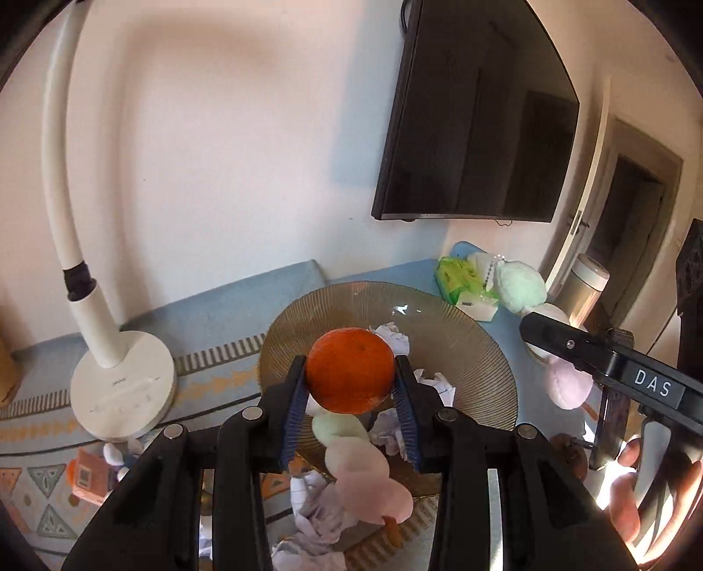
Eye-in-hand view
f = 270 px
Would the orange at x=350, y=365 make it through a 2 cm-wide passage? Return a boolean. false
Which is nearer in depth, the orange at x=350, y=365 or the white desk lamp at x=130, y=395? the orange
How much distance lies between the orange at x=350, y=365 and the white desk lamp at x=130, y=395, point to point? about 27.0 cm
